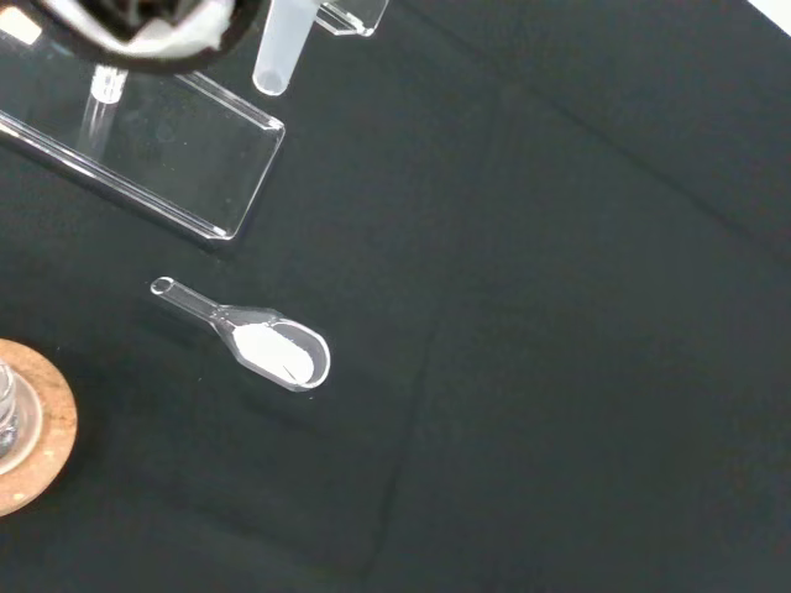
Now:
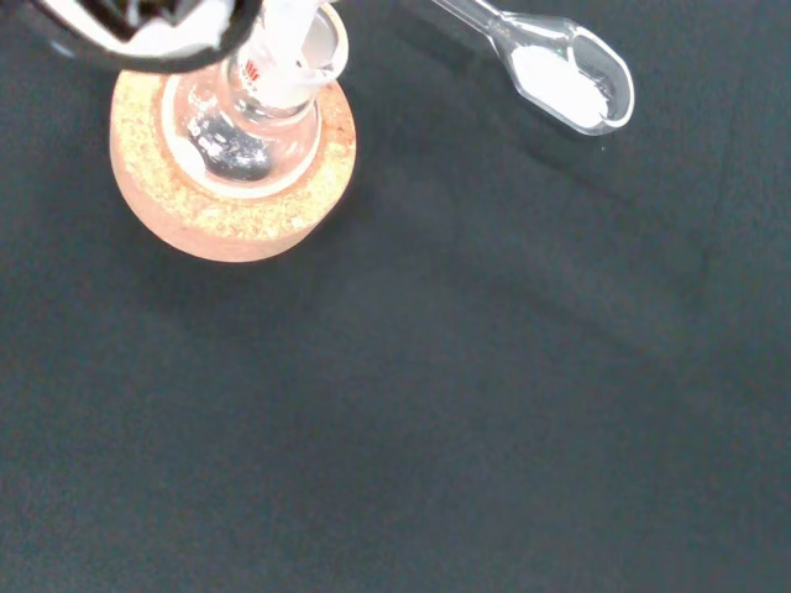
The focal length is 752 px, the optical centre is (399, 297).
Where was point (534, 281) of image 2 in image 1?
[244, 512]
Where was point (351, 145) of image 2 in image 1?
[71, 429]
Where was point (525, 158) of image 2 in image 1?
[244, 410]
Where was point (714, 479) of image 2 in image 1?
out of view
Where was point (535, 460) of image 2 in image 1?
out of view
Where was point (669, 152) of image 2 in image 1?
[369, 394]
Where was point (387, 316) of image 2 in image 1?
[109, 555]
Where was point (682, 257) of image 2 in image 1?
[376, 479]
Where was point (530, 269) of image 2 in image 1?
[242, 502]
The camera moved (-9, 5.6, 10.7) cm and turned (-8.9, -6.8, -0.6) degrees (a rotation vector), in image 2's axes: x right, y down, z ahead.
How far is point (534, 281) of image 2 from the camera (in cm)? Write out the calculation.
Match in image 1: (244, 512)
Lens distortion: small
With the camera's turn undone = (244, 512) rotated by (8.9, 6.8, 0.6) degrees = (337, 386)
Shift in x = 337 - 534 = -197 px
Pixels from centre = 337 - 399 = -62 px
Depth = (focal length × move right - pixels from centre × move ahead) / shift = (752 × (-9) - (-62) × 10.7) / (-197) = (-6768 - (-663.4)) / (-197) = -6104.6 / (-197) = 31.0 cm
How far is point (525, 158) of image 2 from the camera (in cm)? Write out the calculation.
Match in image 1: (244, 410)
Lens distortion: small
With the camera's turn undone = (244, 410) rotated by (8.9, 6.8, 0.6) degrees = (336, 290)
Shift in x = 336 - 525 = -189 px
Pixels from centre = 336 - 399 = -63 px
Depth = (focal length × move right - pixels from centre × move ahead) / shift = (752 × (-9) - (-63) × 10.7) / (-189) = (-6768 - (-674.1)) / (-189) = -6093.9 / (-189) = 32.2 cm
